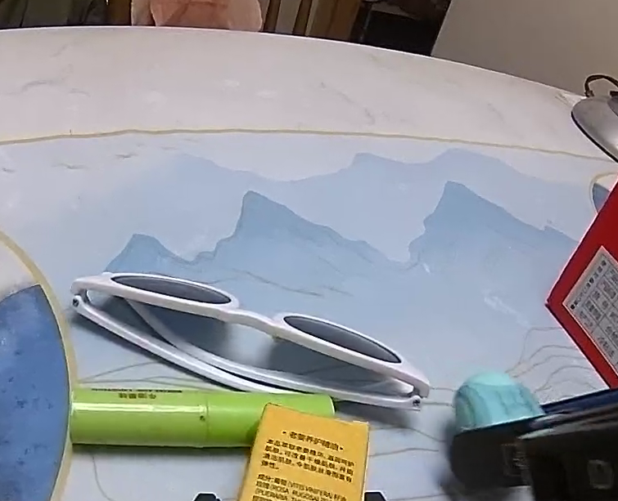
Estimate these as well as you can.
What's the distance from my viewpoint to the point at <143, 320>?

About 21.0 cm.

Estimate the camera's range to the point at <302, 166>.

About 33.5 cm.

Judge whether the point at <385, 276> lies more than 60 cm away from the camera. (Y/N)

N.

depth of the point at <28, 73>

About 35.8 cm.

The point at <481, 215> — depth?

About 35.0 cm.

